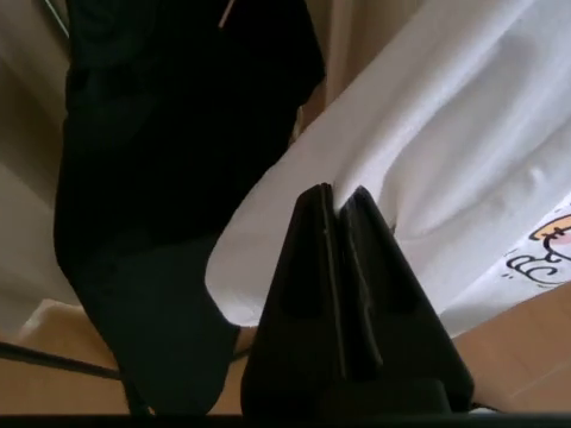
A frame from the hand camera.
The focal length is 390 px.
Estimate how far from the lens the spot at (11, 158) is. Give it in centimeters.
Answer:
67.0
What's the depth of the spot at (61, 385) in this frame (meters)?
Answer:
1.200
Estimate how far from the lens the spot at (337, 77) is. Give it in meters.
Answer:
0.813
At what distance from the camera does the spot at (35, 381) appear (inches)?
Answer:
47.6
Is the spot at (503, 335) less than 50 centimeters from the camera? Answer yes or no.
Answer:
no
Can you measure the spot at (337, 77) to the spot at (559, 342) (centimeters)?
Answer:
103.4
